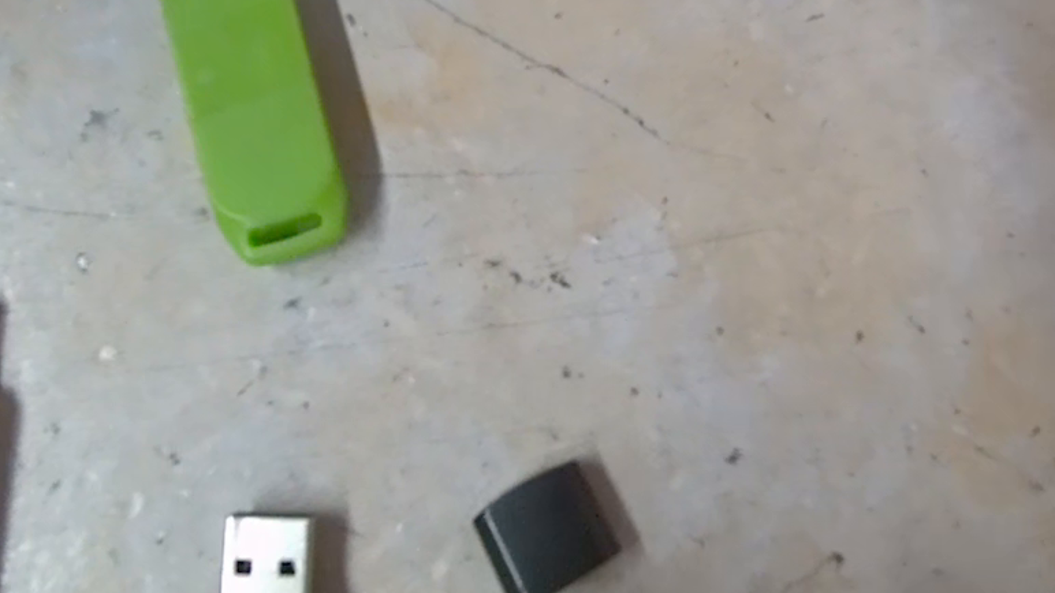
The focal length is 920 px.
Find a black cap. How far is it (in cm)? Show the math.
Position in the image: (548, 532)
Endpoints: (491, 562), (604, 505)
Apparent size = √((604 − 491)² + (562 − 505)²) = 127 px
True size ≈ 1.8 cm
Distance = focal length × true size ÷ apparent size = 920 × 1.8 ÷ 127 = 13.0 cm
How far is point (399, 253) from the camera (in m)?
0.140
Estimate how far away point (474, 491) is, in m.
0.136
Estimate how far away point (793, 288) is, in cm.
14.3
